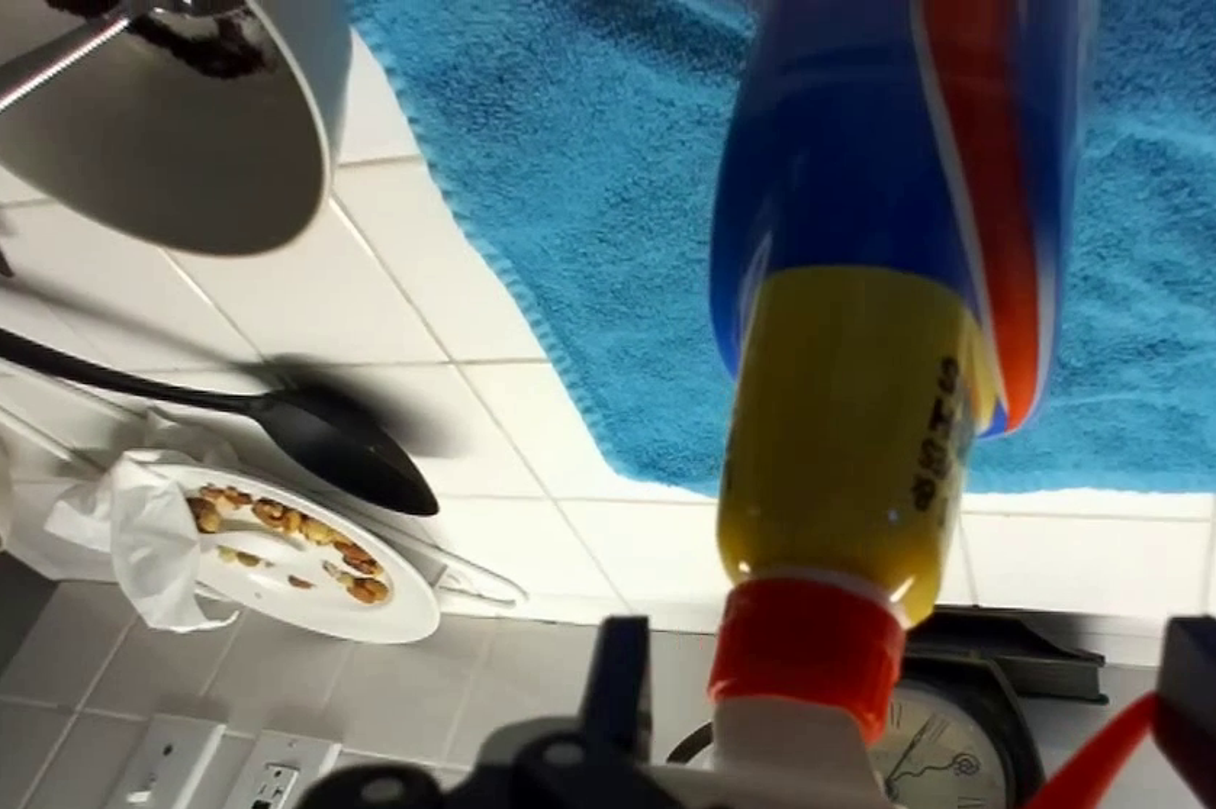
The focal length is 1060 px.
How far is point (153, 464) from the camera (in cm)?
64.8
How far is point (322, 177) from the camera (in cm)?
34.4
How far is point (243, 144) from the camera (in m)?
0.38
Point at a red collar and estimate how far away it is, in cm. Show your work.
Location: (808, 653)
Endpoints: (721, 628), (899, 675)
Size in the image = √((899 − 721)² + (675 − 628)²) = 184 px
Actual size ≈ 3.1 cm
Distance from the camera = focal length × actual size / size in the image = 1060 × 3.1 / 184 = 17.9 cm
